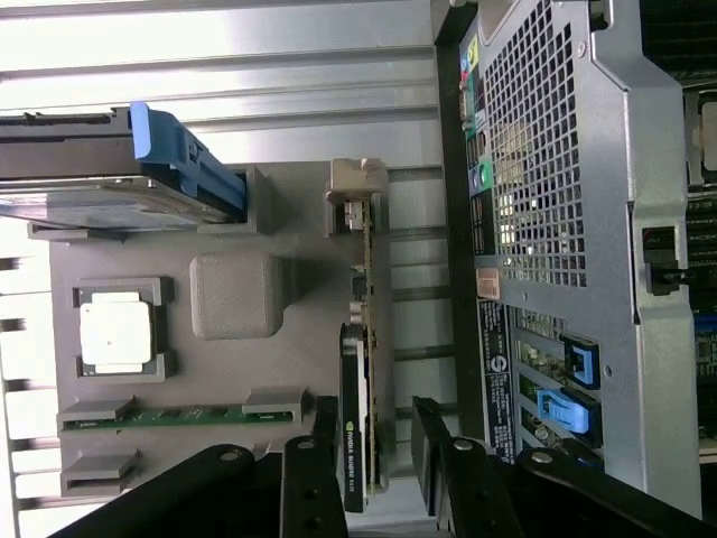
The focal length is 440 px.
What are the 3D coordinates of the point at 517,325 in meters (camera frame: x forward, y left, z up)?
(0.273, -0.099, -0.032)

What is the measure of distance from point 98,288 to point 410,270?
0.647 feet

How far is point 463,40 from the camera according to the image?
26.4 centimetres

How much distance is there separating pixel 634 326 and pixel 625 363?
13mm

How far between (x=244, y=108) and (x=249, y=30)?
0.168 feet

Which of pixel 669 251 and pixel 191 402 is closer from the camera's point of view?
pixel 669 251

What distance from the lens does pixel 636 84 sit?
12.6 cm

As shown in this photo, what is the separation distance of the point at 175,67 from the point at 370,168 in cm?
19.9

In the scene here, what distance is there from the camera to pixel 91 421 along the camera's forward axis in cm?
25.9

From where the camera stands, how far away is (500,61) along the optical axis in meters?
0.21

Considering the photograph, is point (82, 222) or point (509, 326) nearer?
point (82, 222)

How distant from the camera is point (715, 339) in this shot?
0.28 meters

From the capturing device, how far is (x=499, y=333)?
281mm

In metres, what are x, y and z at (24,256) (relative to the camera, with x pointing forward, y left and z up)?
(0.286, 0.219, 0.012)

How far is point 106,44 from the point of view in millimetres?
286

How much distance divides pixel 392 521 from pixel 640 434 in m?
0.22

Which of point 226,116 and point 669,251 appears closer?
point 669,251

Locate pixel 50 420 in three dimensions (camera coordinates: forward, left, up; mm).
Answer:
(289, 203, -97)

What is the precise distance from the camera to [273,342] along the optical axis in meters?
0.29

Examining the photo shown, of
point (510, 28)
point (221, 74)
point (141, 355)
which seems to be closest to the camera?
point (510, 28)

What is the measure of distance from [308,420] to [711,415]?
0.856 ft

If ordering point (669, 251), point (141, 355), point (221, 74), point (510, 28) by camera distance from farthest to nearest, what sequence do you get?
point (221, 74) → point (141, 355) → point (510, 28) → point (669, 251)

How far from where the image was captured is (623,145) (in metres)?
0.13
